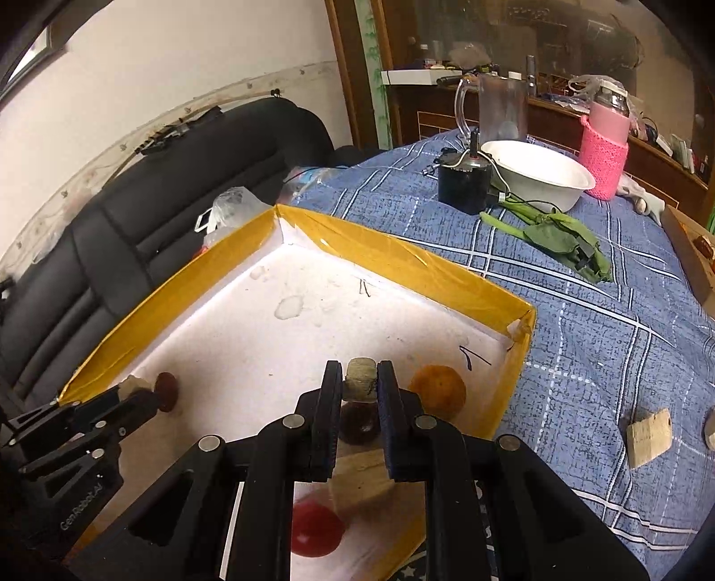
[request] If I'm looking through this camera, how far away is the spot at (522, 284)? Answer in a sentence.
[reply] From the viewpoint of this photo, the spot at (522, 284) is 18.5 cm away.
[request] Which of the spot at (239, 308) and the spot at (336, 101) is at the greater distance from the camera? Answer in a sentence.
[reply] Of the spot at (239, 308) and the spot at (336, 101), the more distant from the viewpoint is the spot at (336, 101).
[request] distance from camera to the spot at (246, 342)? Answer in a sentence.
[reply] From the lens, the spot at (246, 342) is about 18.8 cm away.
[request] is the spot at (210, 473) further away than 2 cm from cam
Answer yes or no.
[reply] Yes.
